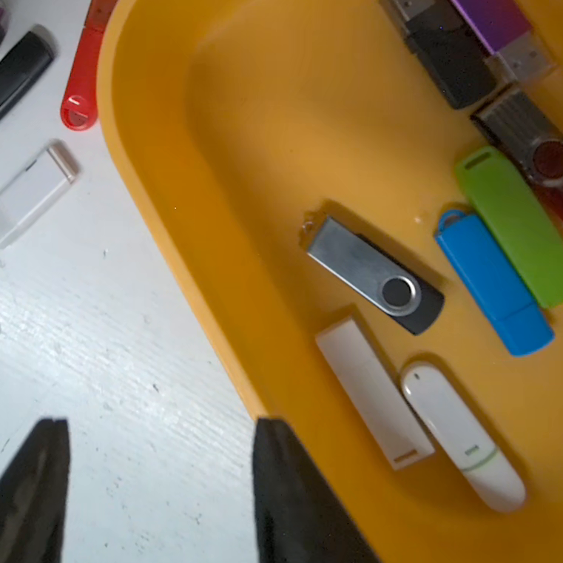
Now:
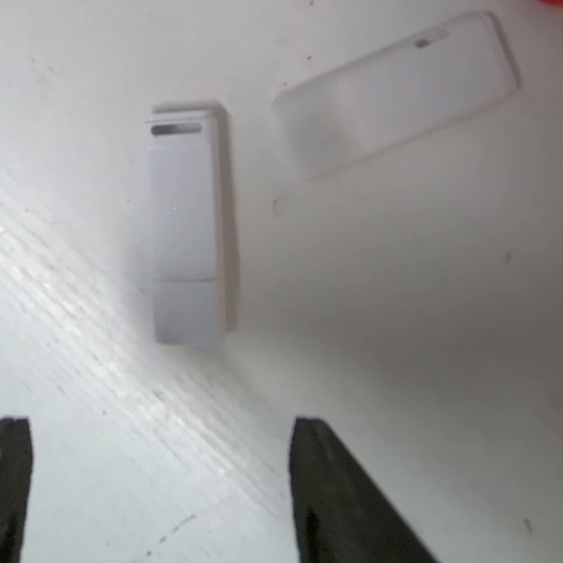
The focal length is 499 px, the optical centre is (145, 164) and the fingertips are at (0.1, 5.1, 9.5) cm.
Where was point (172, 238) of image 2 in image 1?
out of view
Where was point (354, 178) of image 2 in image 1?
[25, 239]
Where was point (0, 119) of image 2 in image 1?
out of view
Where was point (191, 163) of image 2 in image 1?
out of view
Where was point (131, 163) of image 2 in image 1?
out of view
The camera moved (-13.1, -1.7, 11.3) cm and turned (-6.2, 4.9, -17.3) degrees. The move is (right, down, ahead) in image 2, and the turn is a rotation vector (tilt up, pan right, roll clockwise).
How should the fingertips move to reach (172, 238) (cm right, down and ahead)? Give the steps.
In image 1: out of view, so can't triangulate
Depth ≈ 12.3 cm
Right of the camera = (x - centre x) · depth / focal length = (172 - 145) · 12.3 / 499 = 0.7 cm
Down from the camera = (y - centre y) · depth / focal length = (238 - 164) · 12.3 / 499 = 1.8 cm
Offset = (right, down, depth) - fingertips = (0.7, 1.8, 12.3) - (0.1, 5.1, 9.5) = (0.6, -3.3, 2.8) cm
Between the fingers? no
